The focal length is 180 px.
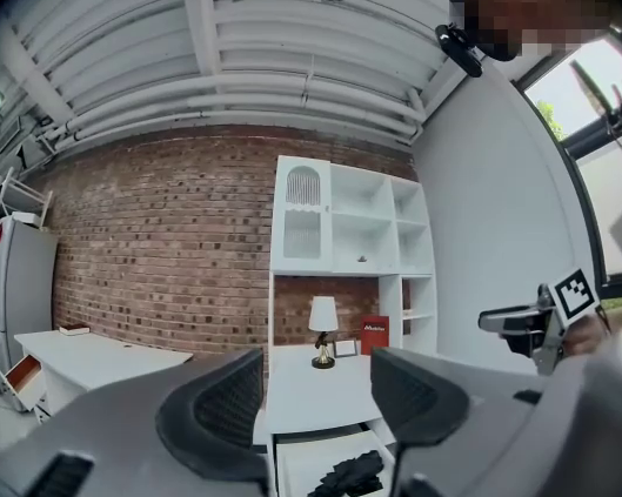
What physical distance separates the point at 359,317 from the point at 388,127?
1604 mm

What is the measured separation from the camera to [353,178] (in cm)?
112.6

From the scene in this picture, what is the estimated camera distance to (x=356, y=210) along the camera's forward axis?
4.093 feet

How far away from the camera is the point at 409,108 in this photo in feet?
3.685

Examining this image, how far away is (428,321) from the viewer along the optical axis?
95.3 centimetres

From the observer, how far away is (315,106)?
3.899 feet

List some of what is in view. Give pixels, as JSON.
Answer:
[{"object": "umbrella", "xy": [345, 477]}]

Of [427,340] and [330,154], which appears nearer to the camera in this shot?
[427,340]

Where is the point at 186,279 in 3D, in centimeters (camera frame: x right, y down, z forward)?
(-81.7, 18.9, 102.2)

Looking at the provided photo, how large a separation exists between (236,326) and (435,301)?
4.169 ft

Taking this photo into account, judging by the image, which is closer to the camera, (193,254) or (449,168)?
(193,254)

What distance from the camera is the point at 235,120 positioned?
4.453ft

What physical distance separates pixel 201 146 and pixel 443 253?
2.201 m

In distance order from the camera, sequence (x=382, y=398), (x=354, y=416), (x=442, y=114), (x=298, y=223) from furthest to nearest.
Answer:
(x=442, y=114) > (x=298, y=223) > (x=354, y=416) > (x=382, y=398)

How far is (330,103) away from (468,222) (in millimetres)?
1377

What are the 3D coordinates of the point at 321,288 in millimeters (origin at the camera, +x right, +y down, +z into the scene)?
(70, 266, 1154)

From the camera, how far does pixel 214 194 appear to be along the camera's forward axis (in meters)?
1.186

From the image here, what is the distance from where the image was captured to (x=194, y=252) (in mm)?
1071
